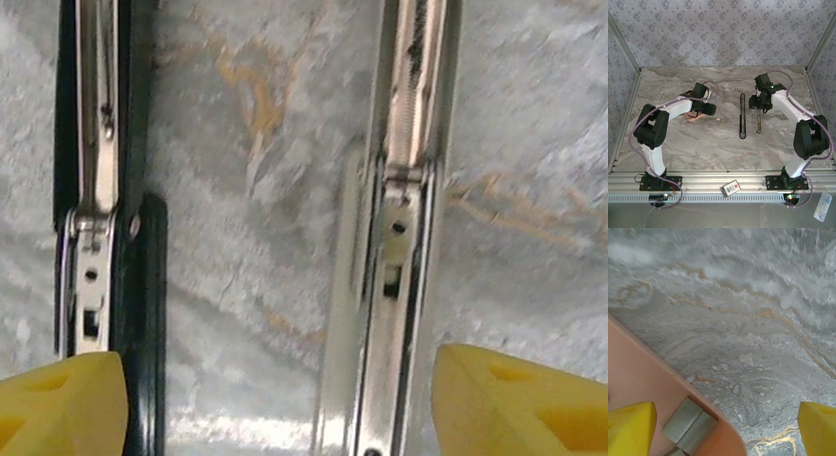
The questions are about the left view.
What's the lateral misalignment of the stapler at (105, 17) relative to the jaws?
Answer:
Left 5.0 centimeters
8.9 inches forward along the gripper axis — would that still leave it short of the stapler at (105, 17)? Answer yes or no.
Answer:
No
